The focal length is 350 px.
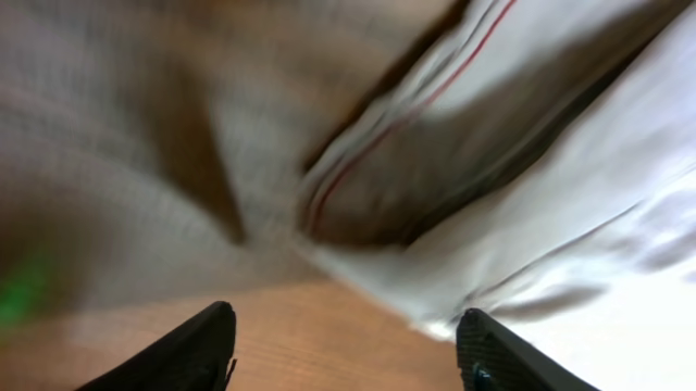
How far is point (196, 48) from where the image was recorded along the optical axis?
0.224 ft

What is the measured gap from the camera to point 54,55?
0.212 feet

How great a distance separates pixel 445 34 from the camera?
7.5 cm

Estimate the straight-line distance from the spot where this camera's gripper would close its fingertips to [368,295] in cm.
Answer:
3.9

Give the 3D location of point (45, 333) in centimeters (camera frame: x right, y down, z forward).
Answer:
(-9.9, 4.5, 11.4)

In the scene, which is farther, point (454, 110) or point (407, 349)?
point (407, 349)

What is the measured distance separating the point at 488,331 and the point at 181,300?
0.094 m

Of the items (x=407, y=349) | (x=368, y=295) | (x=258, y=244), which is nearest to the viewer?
(x=258, y=244)

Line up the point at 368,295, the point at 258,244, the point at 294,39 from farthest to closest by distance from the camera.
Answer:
the point at 368,295 → the point at 258,244 → the point at 294,39

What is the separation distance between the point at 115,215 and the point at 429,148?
8.2cm

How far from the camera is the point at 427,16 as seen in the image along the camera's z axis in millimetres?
73

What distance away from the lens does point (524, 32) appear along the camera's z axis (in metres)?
0.075

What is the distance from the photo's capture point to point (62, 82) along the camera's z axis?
6.8 centimetres

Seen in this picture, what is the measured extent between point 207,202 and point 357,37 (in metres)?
0.055

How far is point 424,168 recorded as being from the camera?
0.096m

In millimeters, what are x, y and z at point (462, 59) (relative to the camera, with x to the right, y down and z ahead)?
(25, -30, 78)

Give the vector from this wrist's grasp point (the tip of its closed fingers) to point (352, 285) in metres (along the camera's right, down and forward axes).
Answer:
(0.002, -0.002, 0.030)

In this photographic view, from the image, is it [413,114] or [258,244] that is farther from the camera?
[258,244]

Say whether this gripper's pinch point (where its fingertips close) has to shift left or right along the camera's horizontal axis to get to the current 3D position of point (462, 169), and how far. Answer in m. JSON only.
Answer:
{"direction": "right", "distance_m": 0.032}

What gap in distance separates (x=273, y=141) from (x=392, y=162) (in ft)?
0.102

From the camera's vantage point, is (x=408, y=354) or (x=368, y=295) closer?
(x=368, y=295)

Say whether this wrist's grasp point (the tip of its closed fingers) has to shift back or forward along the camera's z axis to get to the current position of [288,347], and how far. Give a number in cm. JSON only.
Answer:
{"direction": "forward", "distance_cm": 5.2}

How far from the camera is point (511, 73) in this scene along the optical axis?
0.264 ft

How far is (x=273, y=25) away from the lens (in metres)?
0.068

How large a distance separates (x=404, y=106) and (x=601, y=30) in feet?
0.146

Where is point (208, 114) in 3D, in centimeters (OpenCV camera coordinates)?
(-3.1, -1.8, 7.7)

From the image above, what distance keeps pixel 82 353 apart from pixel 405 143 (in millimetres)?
134
